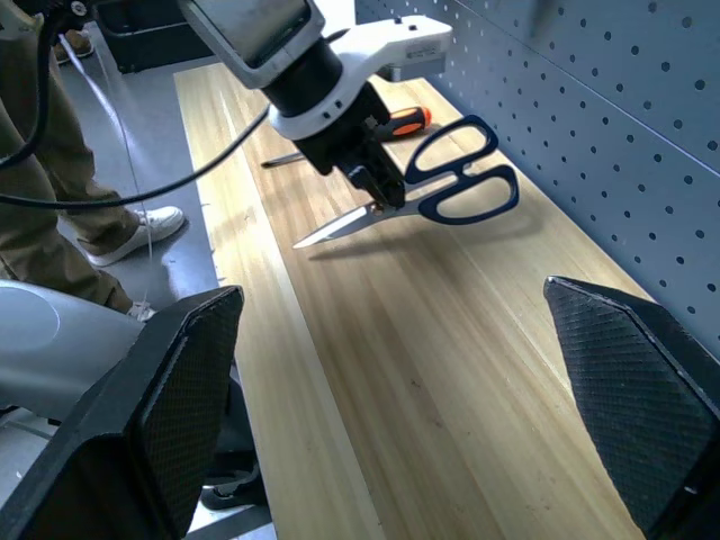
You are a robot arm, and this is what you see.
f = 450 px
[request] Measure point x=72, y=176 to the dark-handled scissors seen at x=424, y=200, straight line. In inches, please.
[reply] Roughly 42.0 inches.
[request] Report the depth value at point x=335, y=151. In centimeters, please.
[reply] That's 29.3 centimeters.
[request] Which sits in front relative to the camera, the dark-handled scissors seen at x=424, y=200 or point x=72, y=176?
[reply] Should be the dark-handled scissors seen at x=424, y=200.
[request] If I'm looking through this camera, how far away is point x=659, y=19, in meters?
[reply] 0.256 meters.
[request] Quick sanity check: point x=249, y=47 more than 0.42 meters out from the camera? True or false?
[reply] false
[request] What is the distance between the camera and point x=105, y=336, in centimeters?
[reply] 35.3 centimeters from the camera.
